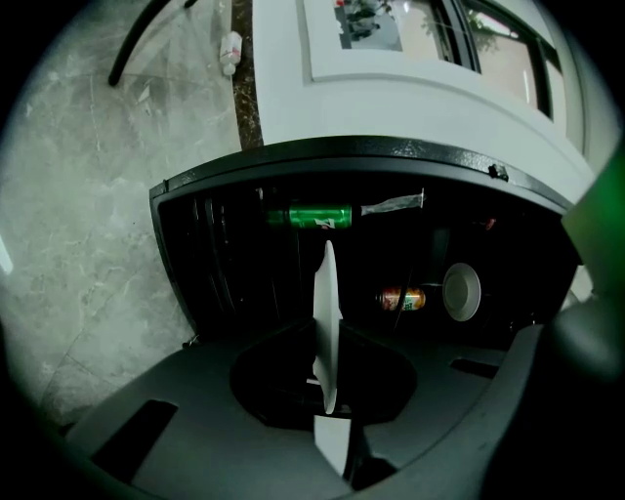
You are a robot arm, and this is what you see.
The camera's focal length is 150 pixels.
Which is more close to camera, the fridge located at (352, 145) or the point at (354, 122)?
Closer: the fridge located at (352, 145)
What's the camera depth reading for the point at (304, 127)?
I'd say 0.380 metres.
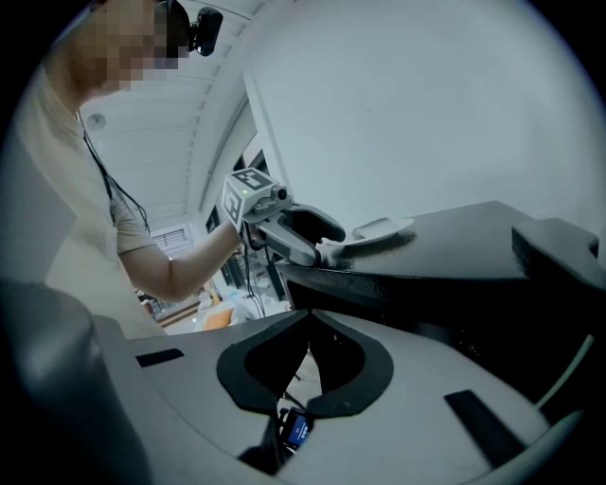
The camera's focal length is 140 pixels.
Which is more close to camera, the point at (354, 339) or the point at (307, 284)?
Closer: the point at (354, 339)
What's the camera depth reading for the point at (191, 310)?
I'd say 2.799 metres.
